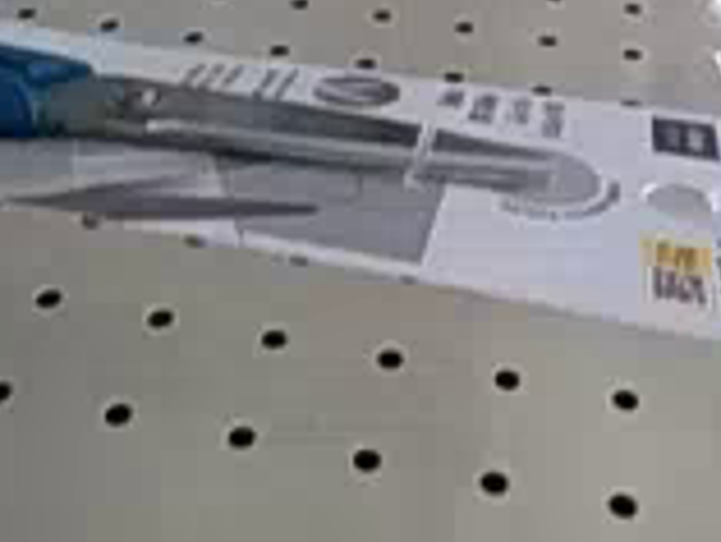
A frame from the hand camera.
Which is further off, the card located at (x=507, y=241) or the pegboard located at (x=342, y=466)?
the pegboard

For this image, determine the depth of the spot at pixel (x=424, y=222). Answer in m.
0.149 metres

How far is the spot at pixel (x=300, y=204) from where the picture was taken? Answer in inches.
5.9 inches

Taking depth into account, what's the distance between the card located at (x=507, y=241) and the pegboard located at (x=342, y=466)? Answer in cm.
9.5 centimetres

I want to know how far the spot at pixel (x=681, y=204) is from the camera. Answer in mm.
161 millimetres

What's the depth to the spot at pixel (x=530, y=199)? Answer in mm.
158 millimetres

